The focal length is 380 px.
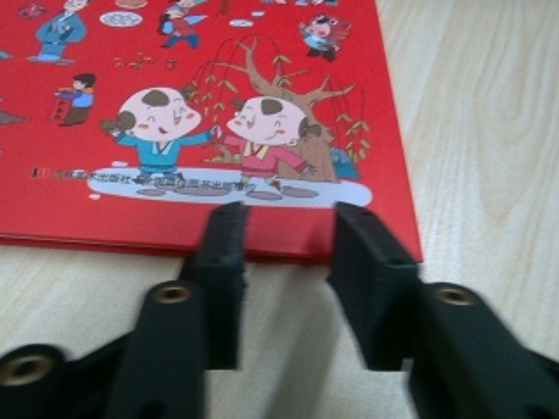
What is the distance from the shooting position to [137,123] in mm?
118

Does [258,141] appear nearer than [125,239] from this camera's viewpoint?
No

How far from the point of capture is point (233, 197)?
0.105 meters

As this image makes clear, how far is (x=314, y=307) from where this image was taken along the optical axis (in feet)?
0.369

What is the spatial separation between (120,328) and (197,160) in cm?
5.3

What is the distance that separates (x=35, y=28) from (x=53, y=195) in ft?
0.290

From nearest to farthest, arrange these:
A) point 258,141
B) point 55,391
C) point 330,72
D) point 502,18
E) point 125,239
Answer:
point 55,391
point 125,239
point 258,141
point 330,72
point 502,18

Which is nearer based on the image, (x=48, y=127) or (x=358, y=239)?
(x=358, y=239)

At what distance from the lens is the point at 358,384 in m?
0.103

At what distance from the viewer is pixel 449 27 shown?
18.4cm

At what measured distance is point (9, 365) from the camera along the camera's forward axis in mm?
50

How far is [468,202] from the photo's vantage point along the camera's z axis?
0.447ft

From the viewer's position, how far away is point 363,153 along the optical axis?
12.1 centimetres

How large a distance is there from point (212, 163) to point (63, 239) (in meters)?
0.045

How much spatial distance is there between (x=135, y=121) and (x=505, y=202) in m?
0.129

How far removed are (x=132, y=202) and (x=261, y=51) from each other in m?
0.082

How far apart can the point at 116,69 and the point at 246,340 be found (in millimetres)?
104

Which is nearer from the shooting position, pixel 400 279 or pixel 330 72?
pixel 400 279

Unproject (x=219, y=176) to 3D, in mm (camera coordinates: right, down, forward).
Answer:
(-17, -10, 109)

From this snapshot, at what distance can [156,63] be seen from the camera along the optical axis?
0.451 feet

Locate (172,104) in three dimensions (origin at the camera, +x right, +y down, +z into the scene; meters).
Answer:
(-0.036, -0.035, 0.125)

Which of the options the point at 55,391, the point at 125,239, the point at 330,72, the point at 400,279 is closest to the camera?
the point at 55,391

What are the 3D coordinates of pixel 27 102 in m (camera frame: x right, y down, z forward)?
(-0.083, -0.035, 0.120)
